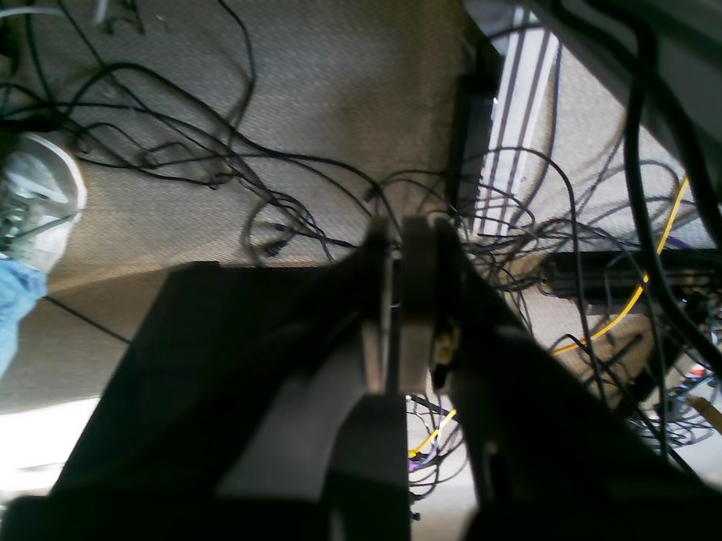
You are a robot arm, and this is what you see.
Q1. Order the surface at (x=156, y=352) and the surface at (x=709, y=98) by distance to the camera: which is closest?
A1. the surface at (x=709, y=98)

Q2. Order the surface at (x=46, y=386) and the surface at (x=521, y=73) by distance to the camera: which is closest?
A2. the surface at (x=521, y=73)

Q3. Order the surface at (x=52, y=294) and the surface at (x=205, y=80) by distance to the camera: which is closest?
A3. the surface at (x=205, y=80)

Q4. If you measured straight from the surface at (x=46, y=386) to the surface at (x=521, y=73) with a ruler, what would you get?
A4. approx. 132.5 centimeters

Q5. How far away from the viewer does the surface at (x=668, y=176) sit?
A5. approx. 67.3 centimeters

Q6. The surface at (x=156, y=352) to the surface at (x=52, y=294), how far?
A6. approx. 41.5 centimeters

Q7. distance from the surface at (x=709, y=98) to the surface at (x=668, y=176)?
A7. approx. 64.4 centimeters

